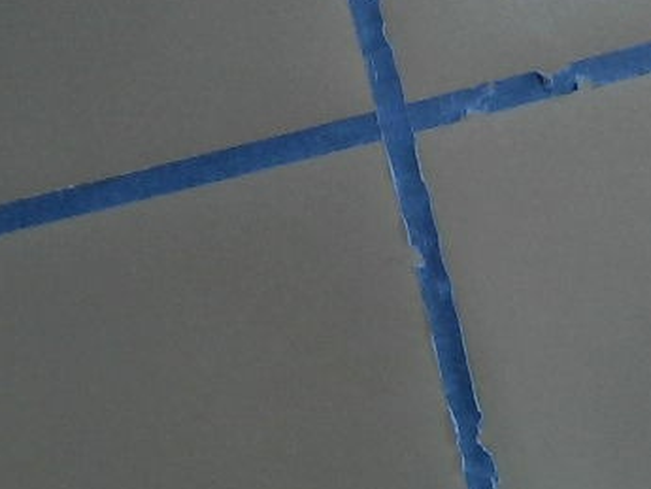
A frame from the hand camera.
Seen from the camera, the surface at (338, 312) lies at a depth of 272 mm.
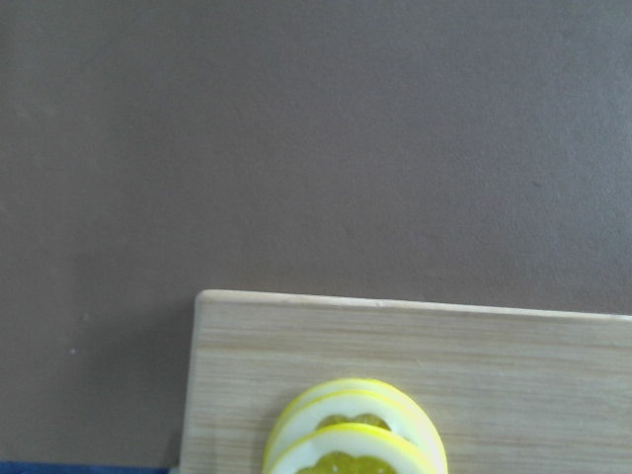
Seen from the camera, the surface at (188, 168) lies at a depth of 187 mm.
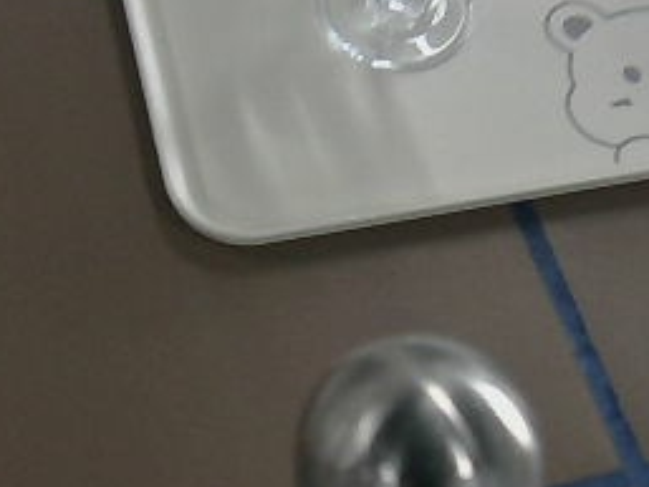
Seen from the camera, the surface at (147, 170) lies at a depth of 523 mm.
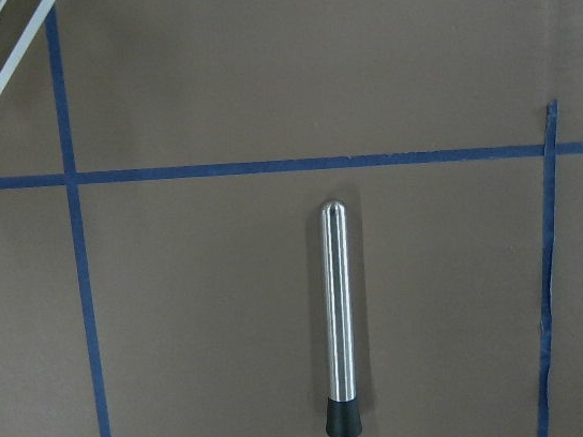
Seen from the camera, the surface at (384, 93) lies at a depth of 418 mm.
